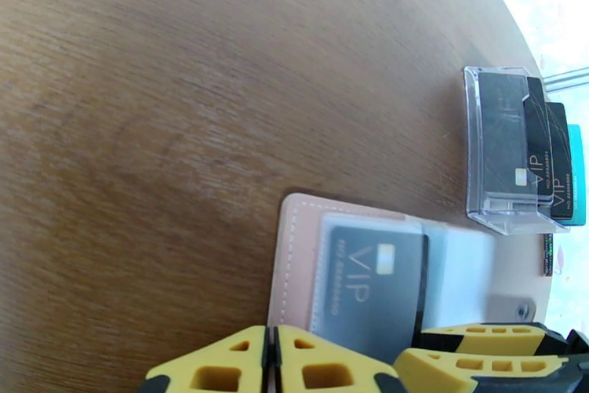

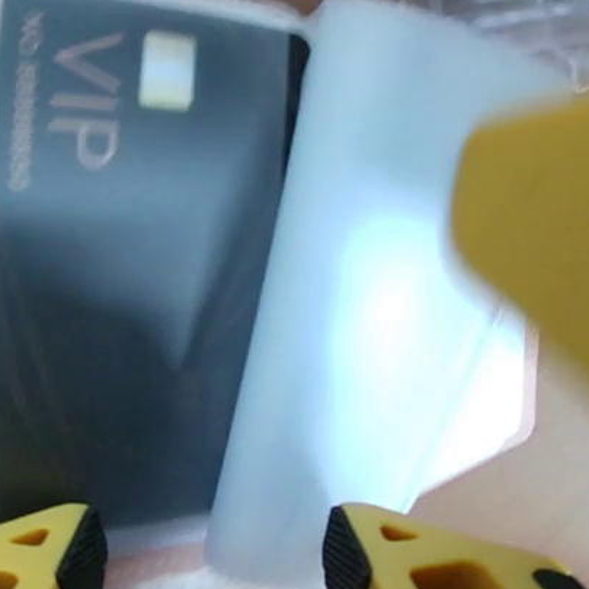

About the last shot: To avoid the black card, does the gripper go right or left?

Right

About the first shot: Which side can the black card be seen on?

Right

